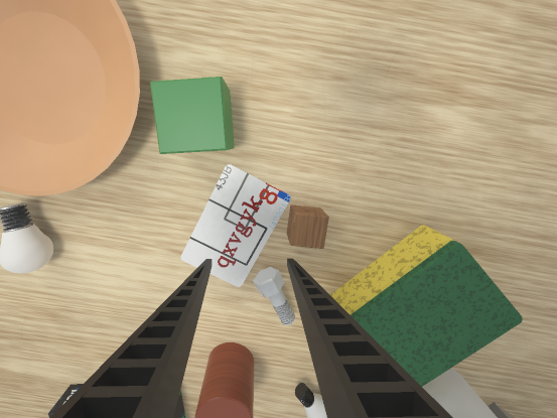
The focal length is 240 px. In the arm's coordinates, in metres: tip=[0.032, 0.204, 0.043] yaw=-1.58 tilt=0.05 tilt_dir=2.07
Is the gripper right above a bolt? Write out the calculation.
Bolt: pixel (272, 289)
Going straight down, the gripper lands at: (251, 242)
Error right in the picture ≈ 0.016 m
Error up in the picture ≈ -0.028 m
Picture right, in the arm's axes = (cos(yaw), sin(yaw)) = (cos(-1.58), sin(-1.58)) = (-0.009, -1.000)
Picture up, in the arm's axes = (-sin(yaw), cos(yaw)) = (1.000, -0.009)
Move = error right * picture right + error up * picture up = 0.016 * (-0.009, -1.000) + (-0.028) * (1.000, -0.009) = (-0.028, -0.016) m
Goal = tip + move = (0.032, 0.204) + (-0.028, -0.016) = (0.004, 0.188) m
Distance to move = sqrt((-0.028)^2 + (-0.016)^2) = 0.032 m
Lined up (within 0.02 m)? 0.032 >= 0.02, so no
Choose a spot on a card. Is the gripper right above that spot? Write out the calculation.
Card: pixel (235, 225)
Going straight down, the gripper lands at: (251, 242)
Error right in the picture ≈ -0.012 m
Error up in the picture ≈ 0.015 m
Picture right, in the arm's axes = (cos(yaw), sin(yaw)) = (cos(-1.58), sin(-1.58)) = (-0.009, -1.000)
Picture up, in the arm's axes = (-sin(yaw), cos(yaw)) = (1.000, -0.009)
Move = error right * picture right + error up * picture up = -0.012 * (-0.009, -1.000) + 0.015 * (1.000, -0.009) = (0.015, 0.012) m
Goal = tip + move = (0.032, 0.204) + (0.015, 0.012) = (0.047, 0.216) m
Distance to move = sqrt(0.015^2 + 0.012^2) = 0.019 m
Lined up (within 0.02 m)? 0.019 < 0.02, so yes
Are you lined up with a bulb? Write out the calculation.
Bulb: pixel (311, 405)
Going straight down, the gripper lands at: (251, 242)
Error right in the picture ≈ 0.049 m
Error up in the picture ≈ -0.135 m
Picture right, in the arm's axes = (cos(yaw), sin(yaw)) = (cos(-1.58), sin(-1.58)) = (-0.009, -1.000)
Picture up, in the arm's axes = (-sin(yaw), cos(yaw)) = (1.000, -0.009)
Move = error right * picture right + error up * picture up = 0.049 * (-0.009, -1.000) + (-0.135) * (1.000, -0.009) = (-0.135, -0.048) m
Goal = tip + move = (0.032, 0.204) + (-0.135, -0.048) = (-0.103, 0.156) m
Distance to move = sqrt((-0.135)^2 + (-0.048)^2) = 0.143 m
Lined up (within 0.02 m)? 0.143 >= 0.02, so no
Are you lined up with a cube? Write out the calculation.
Cube: pixel (307, 227)
Going straight down, the gripper lands at: (251, 242)
Error right in the picture ≈ 0.039 m
Error up in the picture ≈ 0.021 m
Picture right, in the arm's axes = (cos(yaw), sin(yaw)) = (cos(-1.58), sin(-1.58)) = (-0.009, -1.000)
Picture up, in the arm's axes = (-sin(yaw), cos(yaw)) = (1.000, -0.009)
Move = error right * picture right + error up * picture up = 0.039 * (-0.009, -1.000) + 0.021 * (1.000, -0.009) = (0.021, -0.039) m
Goal = tip + move = (0.032, 0.204) + (0.021, -0.039) = (0.053, 0.165) m
Distance to move = sqrt(0.021^2 + (-0.039)^2) = 0.044 m
Lined up (within 0.02 m)? 0.044 >= 0.02, so no
